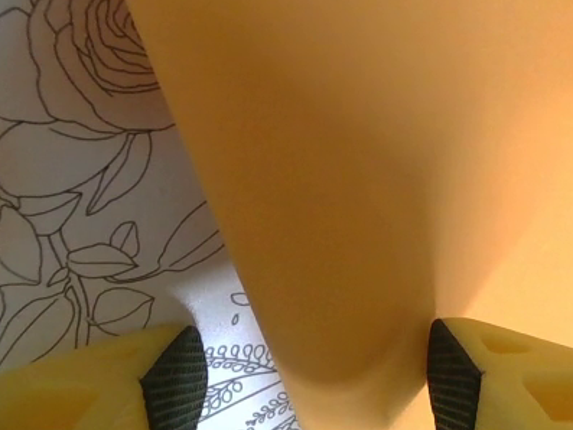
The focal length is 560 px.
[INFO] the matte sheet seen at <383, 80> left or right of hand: right
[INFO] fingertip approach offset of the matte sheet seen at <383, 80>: 1.0 centimetres
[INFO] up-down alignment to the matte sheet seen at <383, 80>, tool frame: up: 4.3 centimetres
